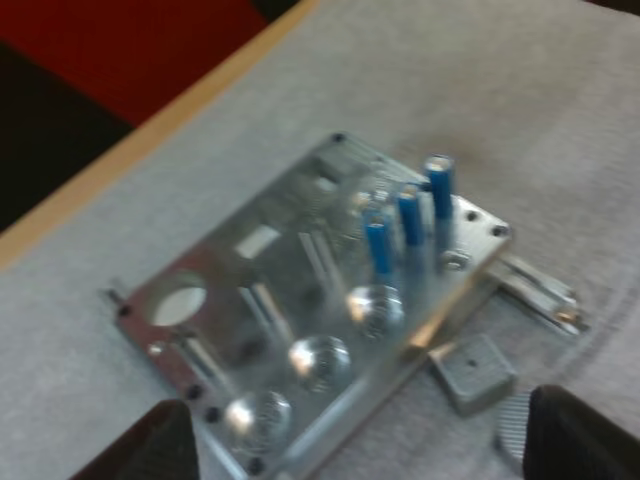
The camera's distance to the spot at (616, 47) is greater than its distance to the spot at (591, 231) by 115 millimeters.
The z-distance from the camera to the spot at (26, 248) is 610 millimeters.
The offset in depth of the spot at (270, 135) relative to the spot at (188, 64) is -419 millimeters.
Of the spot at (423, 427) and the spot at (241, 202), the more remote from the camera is the spot at (241, 202).
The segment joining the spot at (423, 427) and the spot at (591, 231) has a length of 203 millimeters.
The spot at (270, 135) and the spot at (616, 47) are 347 millimeters apart.
